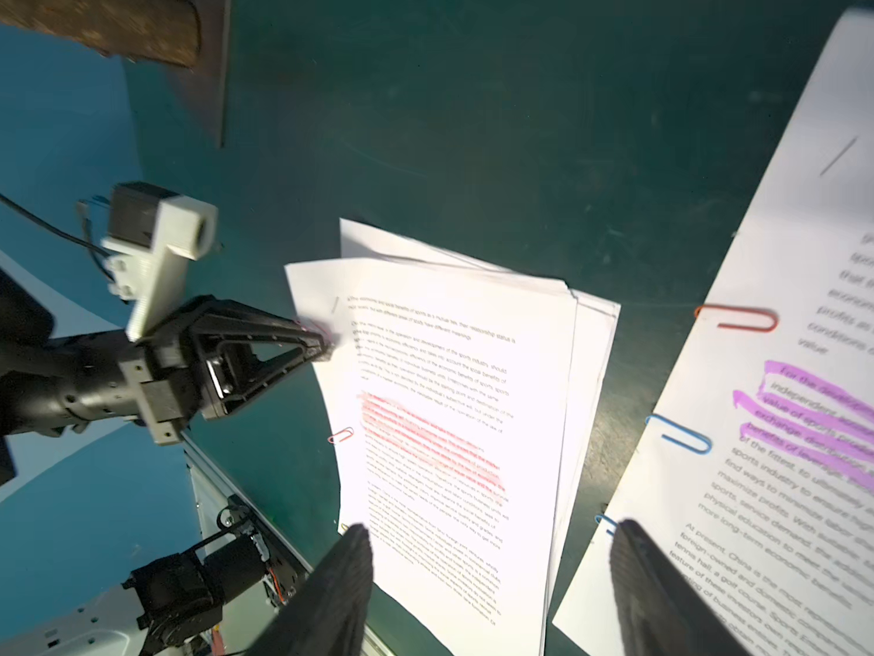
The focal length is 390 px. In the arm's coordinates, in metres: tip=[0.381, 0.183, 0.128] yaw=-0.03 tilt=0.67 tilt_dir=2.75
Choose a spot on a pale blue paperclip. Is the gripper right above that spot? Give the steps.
Pale blue paperclip: pixel (660, 417)
Where the gripper would land: (636, 389)
Gap right in the image ≈ 0.012 m
Gap up in the image ≈ -0.010 m
Image right, in the arm's axes = (cos(yaw), sin(yaw)) = (cos(-0.03), sin(-0.03)) = (1.000, -0.030)
Image up, in the arm's axes = (-sin(yaw), cos(yaw)) = (0.030, 1.000)
Move = gap right * image right + gap up * image up = 0.012 * (1.000, -0.030) + (-0.010) * (0.030, 1.000) = (0.012, -0.010) m
Goal = tip + move = (0.381, 0.183) + (0.012, -0.010) = (0.393, 0.173) m
Length of the move = sqrt(0.012^2 + (-0.010)^2) = 0.016 m
Lined up (within 0.02 m)? 0.016 < 0.02, so yes
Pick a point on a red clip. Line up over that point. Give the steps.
Red clip: pixel (749, 310)
Where the gripper would land: (636, 389)
Gap right in the image ≈ 0.040 m
Gap up in the image ≈ 0.041 m
Image right, in the arm's axes = (cos(yaw), sin(yaw)) = (cos(-0.03), sin(-0.03)) = (1.000, -0.030)
Image up, in the arm's axes = (-sin(yaw), cos(yaw)) = (0.030, 1.000)
Move = gap right * image right + gap up * image up = 0.040 * (1.000, -0.030) + 0.041 * (0.030, 1.000) = (0.041, 0.040) m
Goal = tip + move = (0.381, 0.183) + (0.041, 0.040) = (0.422, 0.223) m
Length of the move = sqrt(0.041^2 + 0.040^2) = 0.057 m
Lined up already (within 0.02 m)? 0.057 >= 0.02, so no
